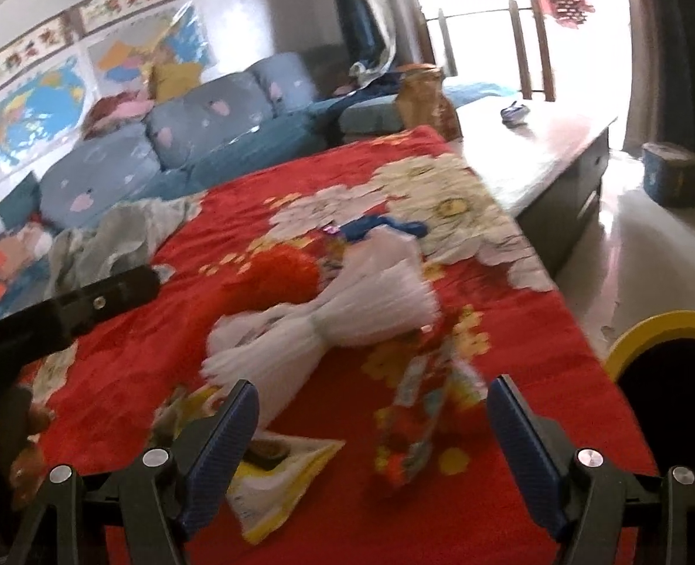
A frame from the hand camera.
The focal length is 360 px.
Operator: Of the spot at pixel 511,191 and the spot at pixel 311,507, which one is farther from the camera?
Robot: The spot at pixel 511,191.
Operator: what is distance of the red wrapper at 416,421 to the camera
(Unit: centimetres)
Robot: 16.9 cm.
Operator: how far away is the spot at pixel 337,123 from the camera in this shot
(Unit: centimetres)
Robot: 212.8 cm.
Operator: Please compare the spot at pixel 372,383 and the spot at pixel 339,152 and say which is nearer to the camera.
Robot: The spot at pixel 372,383.
